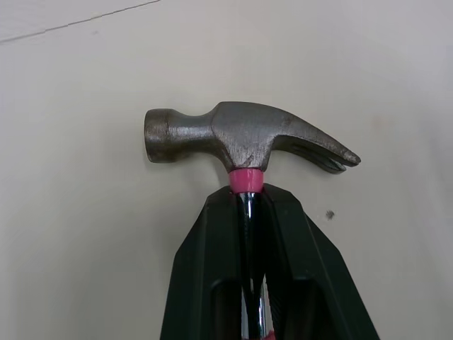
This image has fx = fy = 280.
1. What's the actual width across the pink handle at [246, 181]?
~1.1 cm
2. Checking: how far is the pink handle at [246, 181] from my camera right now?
~9.1 cm
